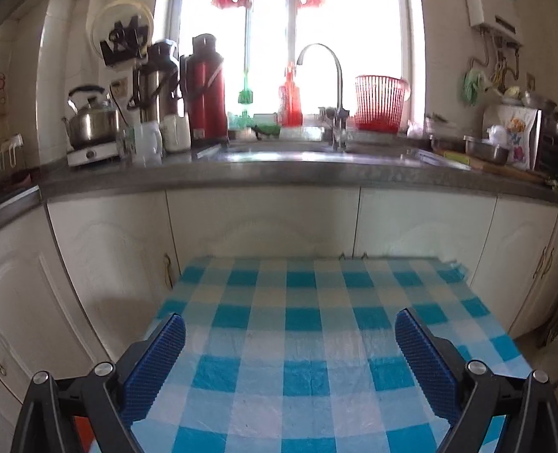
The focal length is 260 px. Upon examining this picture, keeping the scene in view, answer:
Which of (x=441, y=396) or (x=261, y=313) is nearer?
(x=441, y=396)

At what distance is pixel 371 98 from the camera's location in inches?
33.76

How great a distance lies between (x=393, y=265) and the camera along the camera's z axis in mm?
534

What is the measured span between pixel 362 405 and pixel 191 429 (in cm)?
19.4

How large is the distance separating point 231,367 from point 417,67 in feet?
4.17

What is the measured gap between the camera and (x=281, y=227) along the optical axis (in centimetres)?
54.6

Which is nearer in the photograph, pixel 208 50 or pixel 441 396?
pixel 441 396

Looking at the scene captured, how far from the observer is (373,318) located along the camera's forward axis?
1.248 ft

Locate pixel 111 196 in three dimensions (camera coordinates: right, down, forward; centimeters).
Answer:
(-38.7, -7.4, 51.6)

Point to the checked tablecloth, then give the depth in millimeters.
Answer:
(310, 370), 292 millimeters

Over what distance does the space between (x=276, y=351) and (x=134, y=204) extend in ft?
1.43

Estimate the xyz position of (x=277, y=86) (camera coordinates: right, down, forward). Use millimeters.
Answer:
(-13, -601, 1007)

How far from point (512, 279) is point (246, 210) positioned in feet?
2.92

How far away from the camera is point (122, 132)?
2.256ft

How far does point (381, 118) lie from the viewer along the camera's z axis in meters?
0.89

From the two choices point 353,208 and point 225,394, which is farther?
point 353,208

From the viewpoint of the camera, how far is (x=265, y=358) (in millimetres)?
313

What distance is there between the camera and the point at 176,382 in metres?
0.26
